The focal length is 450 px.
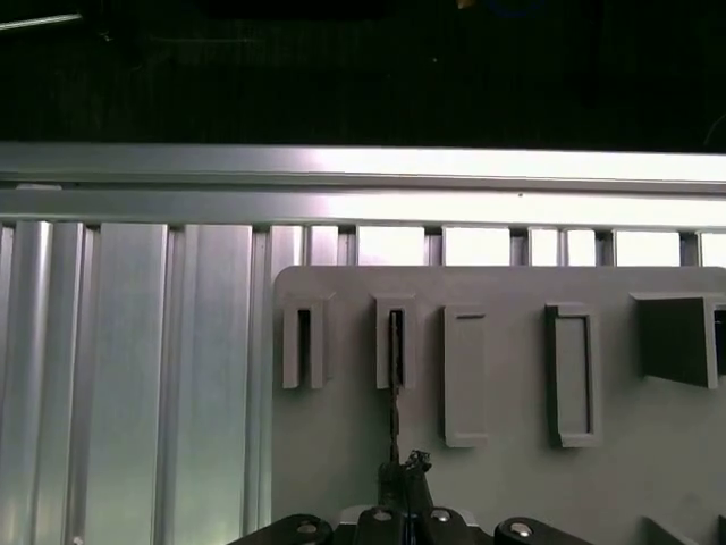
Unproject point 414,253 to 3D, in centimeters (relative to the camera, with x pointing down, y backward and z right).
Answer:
(-1.1, -20.4, 2.4)

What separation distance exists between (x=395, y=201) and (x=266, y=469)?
0.133 m

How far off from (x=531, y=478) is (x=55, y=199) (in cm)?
24.6

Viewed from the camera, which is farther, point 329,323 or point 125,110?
point 125,110

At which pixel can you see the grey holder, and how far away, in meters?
(499,455), 0.195 meters

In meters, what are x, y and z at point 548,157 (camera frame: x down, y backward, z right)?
(-0.056, -0.207, 0.086)

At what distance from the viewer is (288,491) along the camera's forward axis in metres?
0.194

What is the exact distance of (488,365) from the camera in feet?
0.642

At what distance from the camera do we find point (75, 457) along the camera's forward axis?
19.8 cm

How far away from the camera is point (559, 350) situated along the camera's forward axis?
18.8 cm

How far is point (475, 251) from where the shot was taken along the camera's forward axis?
0.671 feet

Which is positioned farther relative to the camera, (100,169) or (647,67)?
(647,67)

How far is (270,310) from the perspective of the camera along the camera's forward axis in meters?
0.202

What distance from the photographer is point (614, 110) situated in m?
1.011

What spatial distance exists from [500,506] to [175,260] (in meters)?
0.180

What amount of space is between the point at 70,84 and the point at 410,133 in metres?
0.762

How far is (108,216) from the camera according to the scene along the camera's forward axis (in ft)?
0.664
